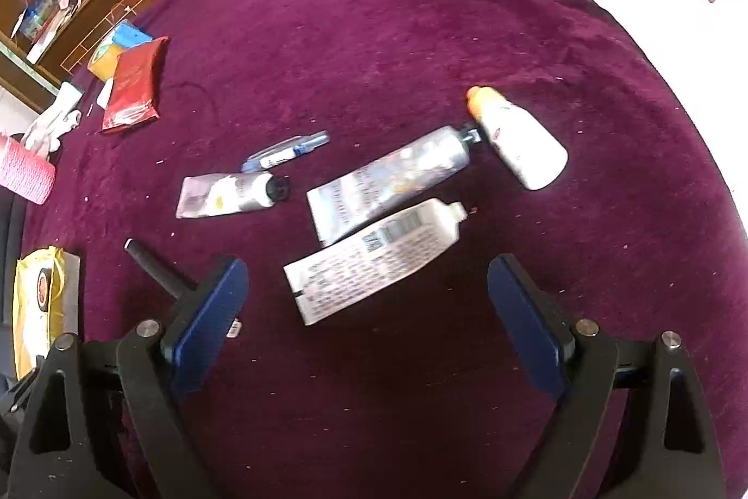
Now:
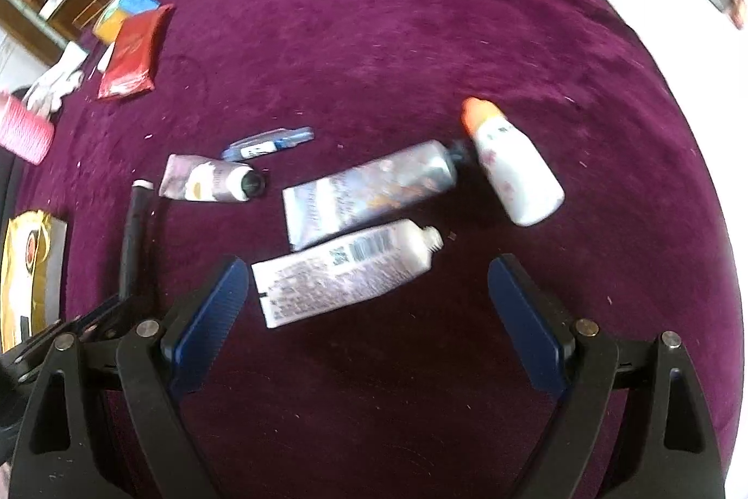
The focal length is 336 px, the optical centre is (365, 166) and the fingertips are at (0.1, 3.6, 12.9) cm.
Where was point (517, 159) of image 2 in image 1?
[522, 132]
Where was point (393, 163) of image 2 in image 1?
[412, 151]
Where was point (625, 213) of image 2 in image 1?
[625, 167]
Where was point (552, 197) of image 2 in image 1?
[559, 162]
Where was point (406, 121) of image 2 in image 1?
[415, 115]
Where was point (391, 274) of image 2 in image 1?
[425, 249]
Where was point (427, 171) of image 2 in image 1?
[444, 153]
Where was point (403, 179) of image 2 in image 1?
[423, 163]
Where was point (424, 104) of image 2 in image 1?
[430, 98]
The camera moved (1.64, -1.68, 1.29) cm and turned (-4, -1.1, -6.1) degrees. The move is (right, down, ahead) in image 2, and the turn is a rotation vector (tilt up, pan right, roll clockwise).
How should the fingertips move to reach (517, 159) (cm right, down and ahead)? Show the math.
In image 1: (522, 132)
Lens distortion: small
Without the rotation = (522, 132) rotated by (4, 1.1, 6.1) degrees = (535, 125)
Shift in y = 125 − 159 = -34 px
Pixels from centre = 125 − 166 = -41 px
Depth = (focal length × move down − pixels from centre × move ahead) / shift = (336 × (-1.68) − (-41) × 1.29) / (-34) = (-564.48 − (-52.89)) / (-34) = -511.59 / (-34) = 15.0 cm
Right of the camera ≈ 7.3 cm
Down from the camera ≈ -0.3 cm
Offset = (right, down, depth) − fingertips = (7.3, -0.3, 15.0) − (0.1, 3.6, 12.9) = (7.2, -3.9, 2.1) cm
Between the fingers? no
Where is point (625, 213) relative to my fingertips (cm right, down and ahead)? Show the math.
In image 1: (625, 167)
Lens distortion: too large to triangulate
Estimated depth ≈ 13.1 cm
Right of the camera ≈ 13.1 cm
Down from the camera ≈ 2.4 cm
Offset = (right, down, depth) − fingertips = (13.1, 2.4, 13.1) − (0.1, 3.6, 12.9) = (13.0, -1.2, 0.2) cm
Between the fingers? no
